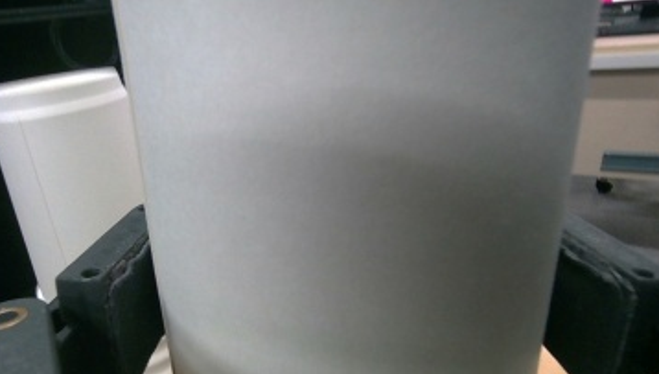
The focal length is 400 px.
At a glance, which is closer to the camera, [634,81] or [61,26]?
[634,81]

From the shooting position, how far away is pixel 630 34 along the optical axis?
1.256 m

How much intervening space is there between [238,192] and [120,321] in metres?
0.035

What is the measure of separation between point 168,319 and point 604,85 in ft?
4.778

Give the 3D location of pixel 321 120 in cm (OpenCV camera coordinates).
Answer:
(-0.1, -0.8, 4.7)

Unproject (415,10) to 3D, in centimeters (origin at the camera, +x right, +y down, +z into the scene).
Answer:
(0.9, -1.9, 4.4)

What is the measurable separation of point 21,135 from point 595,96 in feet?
4.743

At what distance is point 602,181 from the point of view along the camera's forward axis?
6.013 feet

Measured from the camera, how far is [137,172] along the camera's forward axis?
0.645 feet

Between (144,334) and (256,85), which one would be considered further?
(144,334)

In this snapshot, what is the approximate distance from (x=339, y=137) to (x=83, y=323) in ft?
0.174

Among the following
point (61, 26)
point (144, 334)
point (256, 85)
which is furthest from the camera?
point (61, 26)

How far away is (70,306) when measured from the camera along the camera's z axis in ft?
0.206

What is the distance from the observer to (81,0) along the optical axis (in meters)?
1.320

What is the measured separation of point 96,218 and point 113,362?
0.452 ft

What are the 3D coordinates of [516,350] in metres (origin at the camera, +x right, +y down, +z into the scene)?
(0.030, 0.027, 0.067)

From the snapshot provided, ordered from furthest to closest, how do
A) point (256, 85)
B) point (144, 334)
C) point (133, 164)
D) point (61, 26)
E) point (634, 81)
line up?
point (61, 26) → point (634, 81) → point (133, 164) → point (144, 334) → point (256, 85)

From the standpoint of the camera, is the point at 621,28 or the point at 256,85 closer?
the point at 256,85

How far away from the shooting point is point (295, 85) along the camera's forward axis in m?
0.046

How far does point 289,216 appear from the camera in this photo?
5.2 cm

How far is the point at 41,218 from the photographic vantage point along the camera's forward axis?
175 mm

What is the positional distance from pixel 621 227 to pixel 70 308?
6.270ft

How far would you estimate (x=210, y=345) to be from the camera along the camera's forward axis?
0.063m
